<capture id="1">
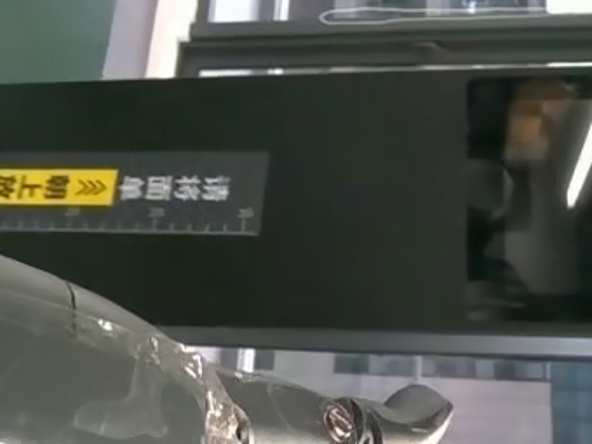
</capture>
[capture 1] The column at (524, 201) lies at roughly 0.36 metres from the camera.
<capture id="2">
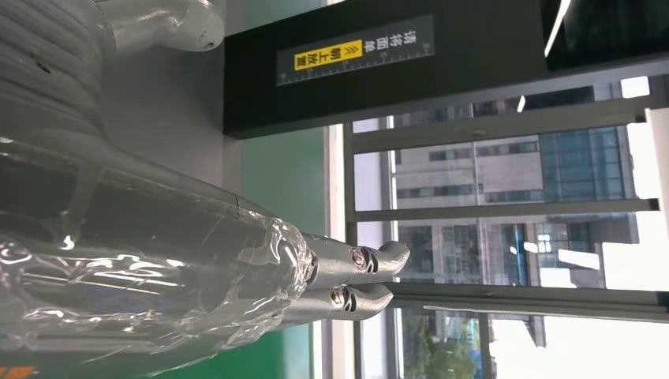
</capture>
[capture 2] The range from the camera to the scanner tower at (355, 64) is 0.39 metres.
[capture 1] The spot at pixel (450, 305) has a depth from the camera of 0.35 metres.
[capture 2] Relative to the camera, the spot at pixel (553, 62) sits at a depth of 0.32 metres.
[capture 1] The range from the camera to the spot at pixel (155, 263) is 0.37 metres.
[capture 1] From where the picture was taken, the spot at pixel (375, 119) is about 0.38 metres away.
